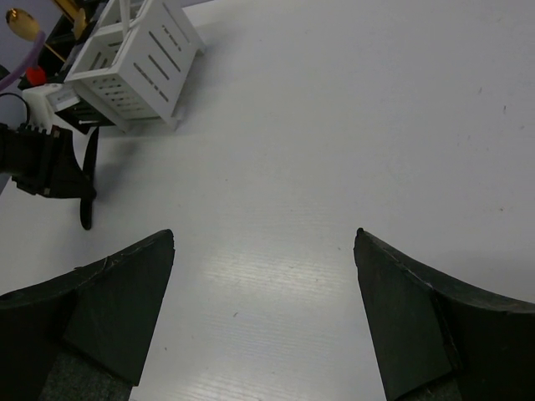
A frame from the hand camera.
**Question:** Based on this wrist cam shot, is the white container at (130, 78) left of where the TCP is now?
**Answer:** yep

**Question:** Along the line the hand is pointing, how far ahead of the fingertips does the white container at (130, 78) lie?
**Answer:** 0.33 m

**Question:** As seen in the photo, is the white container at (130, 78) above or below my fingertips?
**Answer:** above

